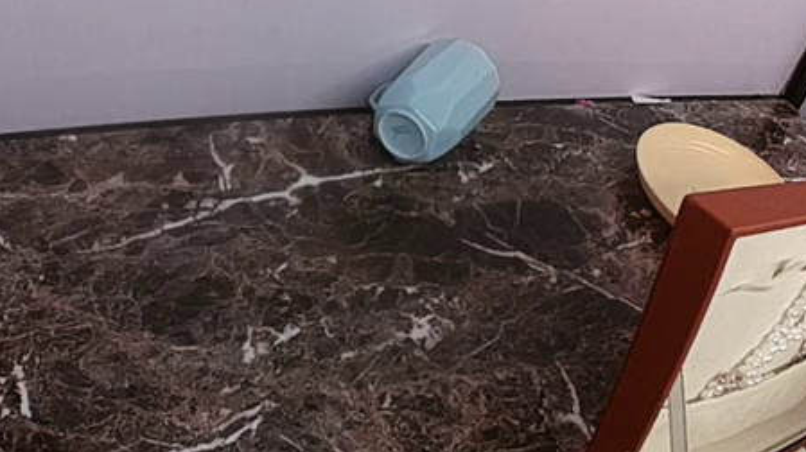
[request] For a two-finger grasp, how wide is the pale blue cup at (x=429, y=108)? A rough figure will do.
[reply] about 8 cm
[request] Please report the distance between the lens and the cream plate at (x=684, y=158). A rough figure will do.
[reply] about 61 cm
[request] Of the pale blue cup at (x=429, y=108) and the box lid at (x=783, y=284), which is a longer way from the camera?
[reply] the pale blue cup
